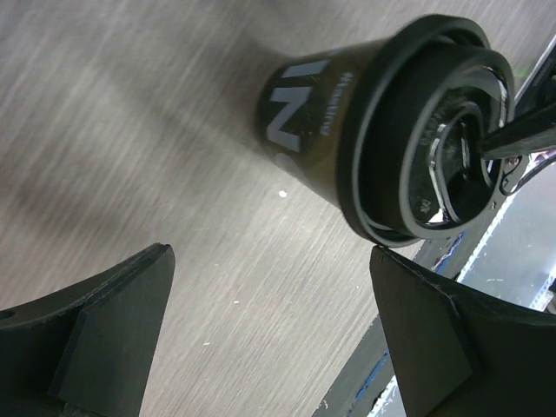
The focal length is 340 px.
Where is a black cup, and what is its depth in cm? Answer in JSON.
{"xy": [346, 113], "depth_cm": 11.9}
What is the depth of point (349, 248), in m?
0.28
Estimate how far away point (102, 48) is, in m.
0.14
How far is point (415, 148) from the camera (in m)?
0.11
